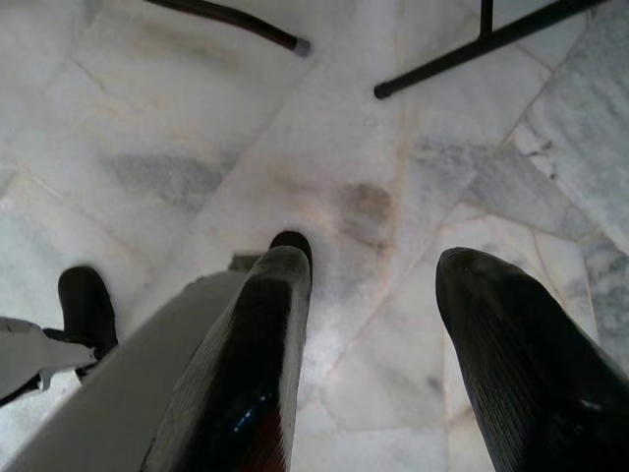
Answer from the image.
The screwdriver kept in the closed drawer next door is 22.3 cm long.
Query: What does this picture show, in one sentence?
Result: It is a view down past two dark gripper fingers to a pale marble floor, with thin dark metal legs at the top and black footwear at the left.
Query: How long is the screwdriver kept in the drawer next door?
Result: 22.3 cm
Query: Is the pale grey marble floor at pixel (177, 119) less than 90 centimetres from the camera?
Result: Yes
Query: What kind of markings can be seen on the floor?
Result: It has grey and tan veins and patches, with thin lines between irregular pieces.
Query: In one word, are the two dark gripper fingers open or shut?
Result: Open
